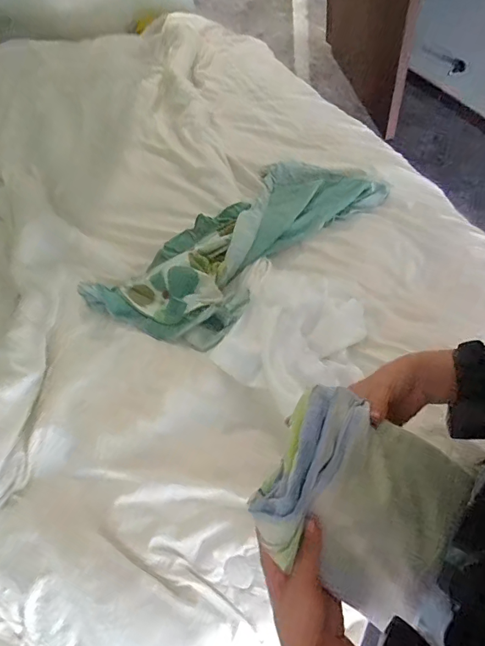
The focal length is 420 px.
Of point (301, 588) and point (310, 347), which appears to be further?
point (310, 347)

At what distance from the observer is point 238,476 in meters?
0.723

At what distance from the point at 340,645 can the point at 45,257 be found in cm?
88.7

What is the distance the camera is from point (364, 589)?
360mm

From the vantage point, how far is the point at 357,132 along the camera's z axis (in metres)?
1.105

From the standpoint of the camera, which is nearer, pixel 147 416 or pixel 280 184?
pixel 147 416

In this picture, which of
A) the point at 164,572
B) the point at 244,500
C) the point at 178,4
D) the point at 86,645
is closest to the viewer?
the point at 86,645

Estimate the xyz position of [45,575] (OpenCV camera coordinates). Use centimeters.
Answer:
(-26.8, 34.3, 57.1)

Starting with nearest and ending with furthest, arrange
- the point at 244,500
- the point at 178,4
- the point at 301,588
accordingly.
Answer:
the point at 301,588, the point at 244,500, the point at 178,4

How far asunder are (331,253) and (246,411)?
40.9cm

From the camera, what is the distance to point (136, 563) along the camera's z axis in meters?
0.615

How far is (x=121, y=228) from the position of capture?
102.9 cm

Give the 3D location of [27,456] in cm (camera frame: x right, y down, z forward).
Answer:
(-34.5, 21.4, 67.5)

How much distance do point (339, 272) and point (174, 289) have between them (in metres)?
0.362

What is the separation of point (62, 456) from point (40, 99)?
96.5cm

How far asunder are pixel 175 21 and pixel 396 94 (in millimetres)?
907

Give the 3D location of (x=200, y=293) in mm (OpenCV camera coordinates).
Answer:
(-89, -63, 903)

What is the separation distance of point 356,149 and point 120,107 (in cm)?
65.0

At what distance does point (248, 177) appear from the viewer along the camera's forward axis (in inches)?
41.69

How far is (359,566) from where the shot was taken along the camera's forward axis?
0.356 m

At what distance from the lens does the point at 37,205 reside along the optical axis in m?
1.100

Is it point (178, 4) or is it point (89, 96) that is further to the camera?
point (178, 4)

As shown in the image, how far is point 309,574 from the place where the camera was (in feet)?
1.085
